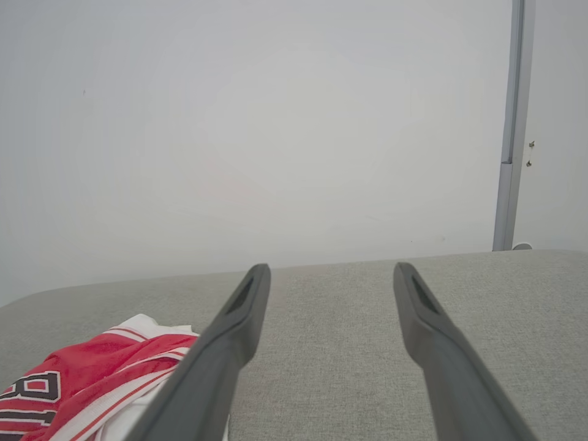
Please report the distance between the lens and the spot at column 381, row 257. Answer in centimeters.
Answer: 64.4 cm.
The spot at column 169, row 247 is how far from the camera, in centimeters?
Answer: 70.2 cm.
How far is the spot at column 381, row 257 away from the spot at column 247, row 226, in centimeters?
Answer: 29.3 cm.
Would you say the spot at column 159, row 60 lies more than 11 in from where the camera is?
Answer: Yes.
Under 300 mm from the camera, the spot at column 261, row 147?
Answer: No.
